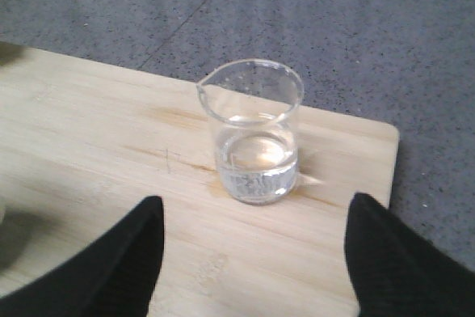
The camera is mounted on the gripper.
The camera is separated from the pouring lip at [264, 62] by 197 mm.
Pointing the fingers straight at the pouring lip calls for a shift of 2 mm to the right and 26 mm up.
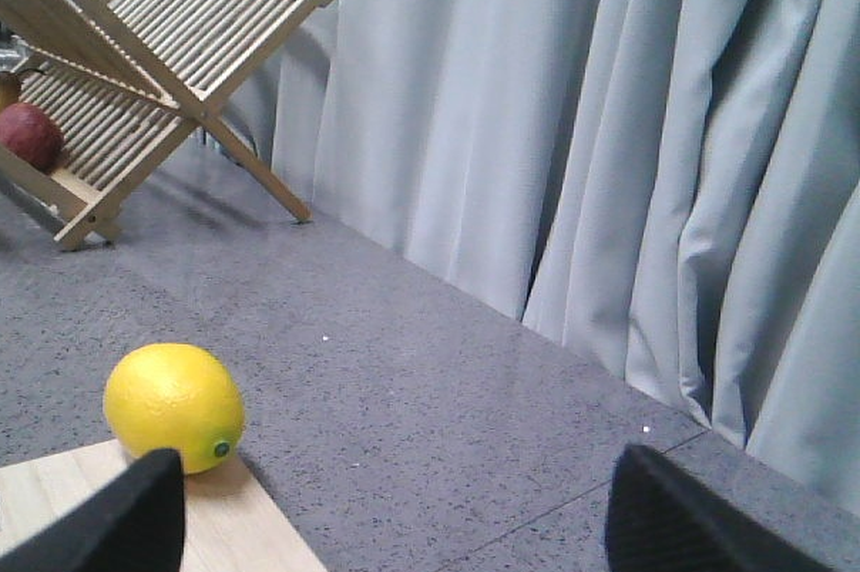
The camera is separated from the yellow lemon by 354 mm.
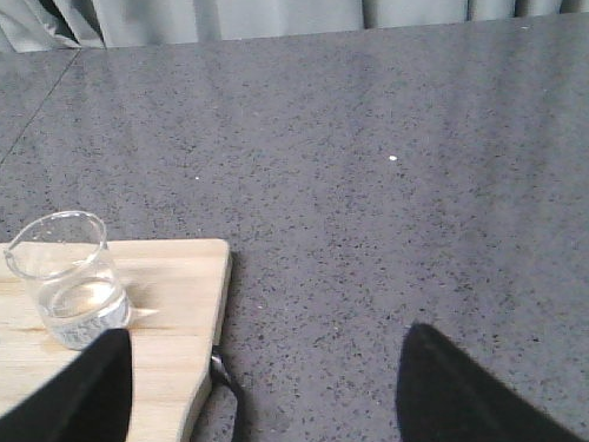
The camera is separated from the pouring lip by 294 mm.
